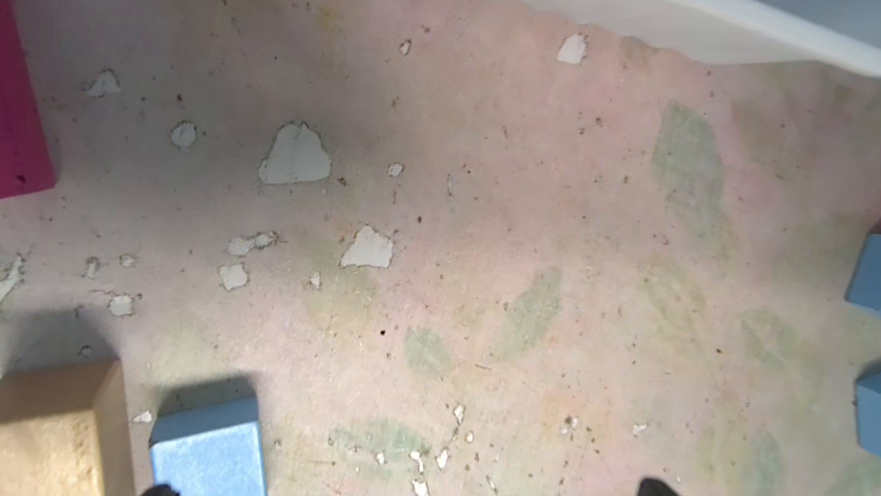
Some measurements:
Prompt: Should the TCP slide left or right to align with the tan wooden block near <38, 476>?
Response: Left

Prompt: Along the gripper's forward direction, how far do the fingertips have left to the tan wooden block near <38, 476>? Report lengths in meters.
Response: 0.019 m

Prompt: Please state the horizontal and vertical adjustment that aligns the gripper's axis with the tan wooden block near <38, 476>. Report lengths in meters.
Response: Left 0.084 m / down 0.022 m

